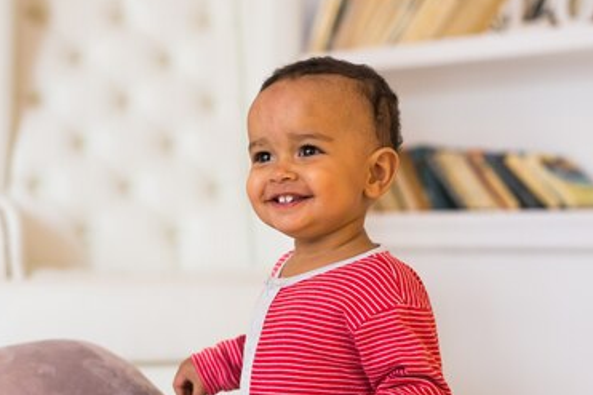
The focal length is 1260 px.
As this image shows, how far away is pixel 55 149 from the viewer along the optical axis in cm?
267

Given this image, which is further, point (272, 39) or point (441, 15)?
point (441, 15)

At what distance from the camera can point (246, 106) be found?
9.08 feet

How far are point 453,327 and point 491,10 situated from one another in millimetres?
835

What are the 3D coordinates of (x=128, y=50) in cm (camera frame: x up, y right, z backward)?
(32, -37, -277)

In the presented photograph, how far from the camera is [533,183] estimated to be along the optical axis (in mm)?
3214

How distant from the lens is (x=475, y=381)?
129 inches

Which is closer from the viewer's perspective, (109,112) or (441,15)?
(109,112)

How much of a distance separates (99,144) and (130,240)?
0.75 feet

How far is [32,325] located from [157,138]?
75 cm

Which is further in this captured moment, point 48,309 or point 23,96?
point 23,96

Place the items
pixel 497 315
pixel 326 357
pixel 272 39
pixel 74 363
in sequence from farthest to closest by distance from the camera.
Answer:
pixel 497 315 > pixel 272 39 > pixel 74 363 > pixel 326 357

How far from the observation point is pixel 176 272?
8.36 ft

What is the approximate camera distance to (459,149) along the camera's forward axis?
11.6 ft

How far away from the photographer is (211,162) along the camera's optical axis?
2.74 metres

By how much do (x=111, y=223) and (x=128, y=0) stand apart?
0.51 meters

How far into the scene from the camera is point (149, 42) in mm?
2797

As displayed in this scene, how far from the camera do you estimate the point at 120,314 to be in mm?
2099

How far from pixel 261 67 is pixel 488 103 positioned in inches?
39.5

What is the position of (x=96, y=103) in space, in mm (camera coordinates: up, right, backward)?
(205, -434, -2730)

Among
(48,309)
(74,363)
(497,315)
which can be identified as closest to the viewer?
(74,363)

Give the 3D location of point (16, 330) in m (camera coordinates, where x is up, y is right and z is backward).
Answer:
(-0.22, -0.47, -2.09)

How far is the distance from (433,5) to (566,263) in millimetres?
785
